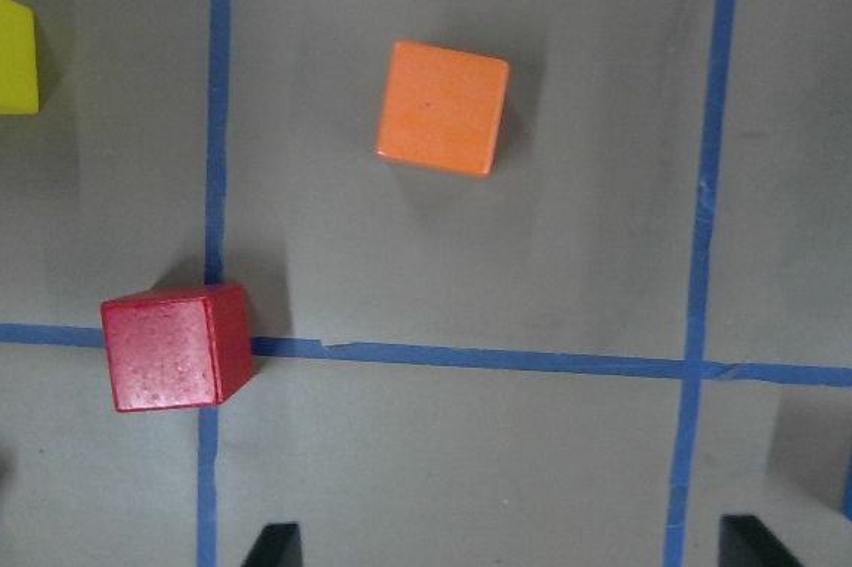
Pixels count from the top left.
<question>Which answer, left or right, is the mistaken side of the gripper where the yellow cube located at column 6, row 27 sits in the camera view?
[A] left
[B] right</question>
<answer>[B]</answer>
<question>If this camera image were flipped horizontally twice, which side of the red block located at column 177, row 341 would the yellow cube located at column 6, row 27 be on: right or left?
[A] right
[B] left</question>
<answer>[B]</answer>
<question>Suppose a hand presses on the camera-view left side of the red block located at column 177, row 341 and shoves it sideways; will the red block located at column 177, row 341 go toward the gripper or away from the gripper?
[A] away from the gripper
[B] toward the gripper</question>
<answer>[B]</answer>
